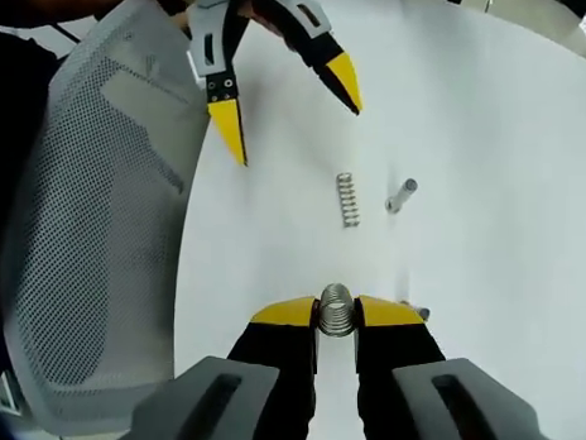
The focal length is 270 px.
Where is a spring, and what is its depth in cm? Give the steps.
Position in the image: (346, 190)
Opposite edges: (343, 174), (352, 226)
Span in the image = √((352 - 343)² + (226 - 174)²) = 53 px
Actual span ≈ 5.3 cm
Depth = focal length × actual span / span in the image = 270 × 5.3 / 53 = 27.0 cm
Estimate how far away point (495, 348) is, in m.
0.204
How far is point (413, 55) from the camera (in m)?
0.351
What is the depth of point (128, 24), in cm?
19.4
